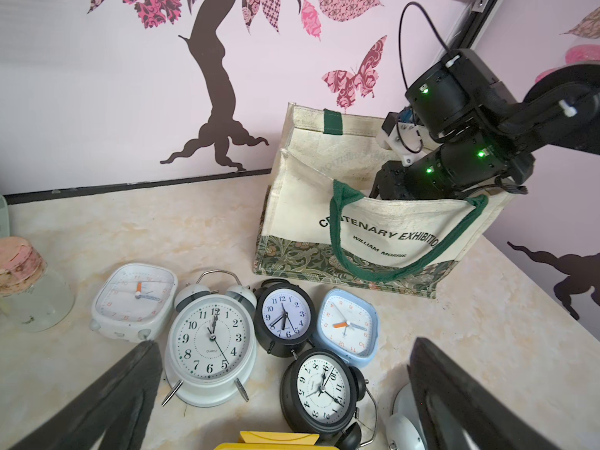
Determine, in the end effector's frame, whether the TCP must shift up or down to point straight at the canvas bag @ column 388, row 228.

down

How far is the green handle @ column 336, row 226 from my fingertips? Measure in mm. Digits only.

231

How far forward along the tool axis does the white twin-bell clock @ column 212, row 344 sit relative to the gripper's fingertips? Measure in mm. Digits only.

151

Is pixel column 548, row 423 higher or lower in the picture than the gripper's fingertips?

lower

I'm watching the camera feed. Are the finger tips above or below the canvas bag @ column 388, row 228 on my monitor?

below

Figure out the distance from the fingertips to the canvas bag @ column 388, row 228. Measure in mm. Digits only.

266

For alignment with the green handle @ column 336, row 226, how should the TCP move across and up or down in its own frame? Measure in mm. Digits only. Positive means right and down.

68, 71

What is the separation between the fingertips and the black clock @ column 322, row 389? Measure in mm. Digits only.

270

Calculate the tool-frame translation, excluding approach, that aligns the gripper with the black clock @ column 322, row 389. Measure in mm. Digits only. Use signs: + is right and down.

50, 234

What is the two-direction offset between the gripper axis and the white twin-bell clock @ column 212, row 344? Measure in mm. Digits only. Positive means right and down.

-84, 195

